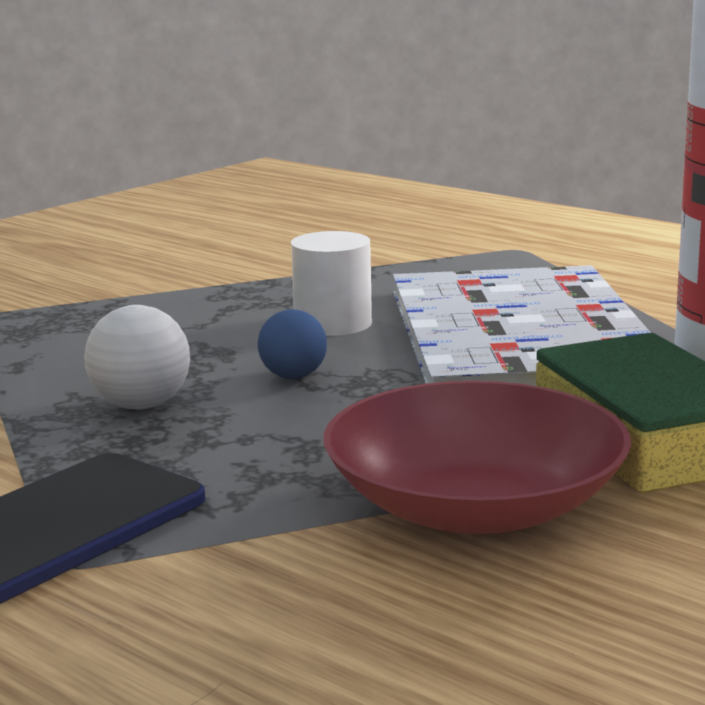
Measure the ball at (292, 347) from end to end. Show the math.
Physical span ≈ 3.9 cm
Opposite edges: (292, 309), (292, 378)
Span in pixels = 378 - 309 = 69 px
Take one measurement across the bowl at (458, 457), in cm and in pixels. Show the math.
Physical span ≈ 12.8 cm
Opposite edges: (330, 457), (625, 457)
Span in pixels = 625 - 330 = 295 px
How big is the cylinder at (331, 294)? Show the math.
Physical span ≈ 6.9 cm
Opposite edges: (330, 231), (332, 335)
Span in pixels = √((332 - 330)² + (335 - 231)²) = 104 px
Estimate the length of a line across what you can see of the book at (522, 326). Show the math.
Physical span ≈ 14.1 cm
Opposite edges: (408, 332), (641, 321)
Span in pixels = √((641 - 408)² + (332 - 321)²) = 233 px
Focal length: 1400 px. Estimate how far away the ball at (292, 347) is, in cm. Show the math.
Distance from the camera = focal length · physical span / span in pixels = 1400 · 3.9 / 69 = 79.1 cm
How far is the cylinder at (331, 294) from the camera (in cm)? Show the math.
Distance from the camera = focal length · physical span / span in pixels = 1400 · 6.9 / 104 = 92.9 cm
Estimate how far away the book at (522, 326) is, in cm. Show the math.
Distance from the camera = focal length · physical span / span in pixels = 1400 · 14.1 / 233 = 84.7 cm
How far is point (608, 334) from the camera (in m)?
0.824
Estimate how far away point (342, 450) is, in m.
0.643
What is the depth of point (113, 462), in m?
0.677
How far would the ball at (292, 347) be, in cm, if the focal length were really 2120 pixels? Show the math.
Distance from the camera = focal length · physical span / span in pixels = 2120 · 3.9 / 69 = 119.8 cm
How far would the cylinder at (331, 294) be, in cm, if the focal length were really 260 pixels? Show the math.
Distance from the camera = focal length · physical span / span in pixels = 260 · 6.9 / 104 = 17.2 cm
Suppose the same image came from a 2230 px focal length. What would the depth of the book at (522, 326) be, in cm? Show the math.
Distance from the camera = focal length · physical span / span in pixels = 2230 · 14.1 / 233 = 134.9 cm
